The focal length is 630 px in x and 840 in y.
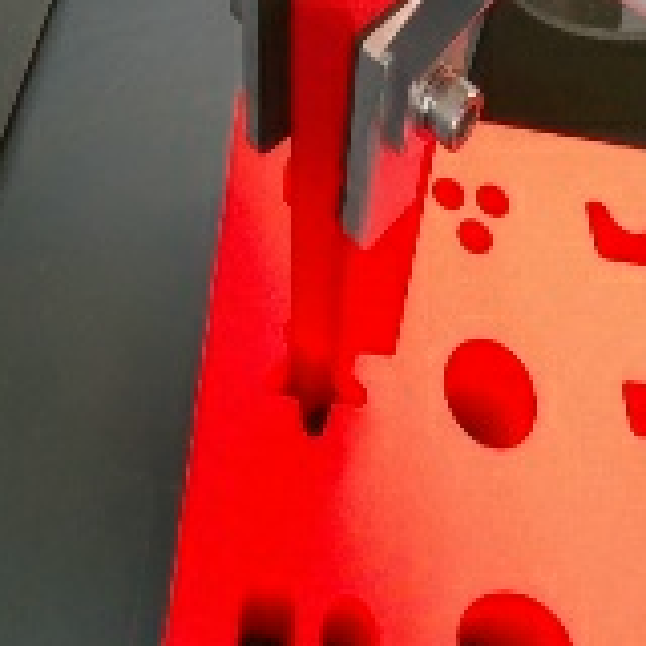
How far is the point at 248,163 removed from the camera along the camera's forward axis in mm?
276

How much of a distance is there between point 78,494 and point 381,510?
0.412 ft

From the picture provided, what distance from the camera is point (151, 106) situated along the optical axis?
13.88 inches

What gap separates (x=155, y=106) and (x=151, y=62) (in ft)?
0.094

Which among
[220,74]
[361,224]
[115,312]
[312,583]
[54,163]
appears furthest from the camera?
[220,74]

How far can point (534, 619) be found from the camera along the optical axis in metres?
0.219

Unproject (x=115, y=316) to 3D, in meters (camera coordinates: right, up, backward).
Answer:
(-0.098, 0.002, -0.293)

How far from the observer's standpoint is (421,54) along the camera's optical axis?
0.375ft

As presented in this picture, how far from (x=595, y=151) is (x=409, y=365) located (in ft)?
0.460

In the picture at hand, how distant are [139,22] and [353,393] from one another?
246 mm

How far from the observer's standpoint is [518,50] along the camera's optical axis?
34.5 cm

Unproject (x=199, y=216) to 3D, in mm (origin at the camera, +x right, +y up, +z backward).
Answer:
(-64, 42, -324)

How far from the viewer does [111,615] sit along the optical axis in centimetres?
23.8

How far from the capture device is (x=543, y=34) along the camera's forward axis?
338mm

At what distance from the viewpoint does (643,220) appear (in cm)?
29.5

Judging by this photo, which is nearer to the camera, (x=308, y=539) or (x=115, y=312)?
(x=308, y=539)

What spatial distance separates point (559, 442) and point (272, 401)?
0.106m

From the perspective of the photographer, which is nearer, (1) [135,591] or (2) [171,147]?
(1) [135,591]

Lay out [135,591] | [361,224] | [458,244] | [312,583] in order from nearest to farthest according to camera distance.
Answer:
1. [361,224]
2. [312,583]
3. [135,591]
4. [458,244]

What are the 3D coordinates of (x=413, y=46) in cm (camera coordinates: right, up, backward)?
(1.7, 3.8, -11.6)

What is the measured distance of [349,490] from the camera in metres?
0.219

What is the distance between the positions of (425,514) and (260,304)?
85mm
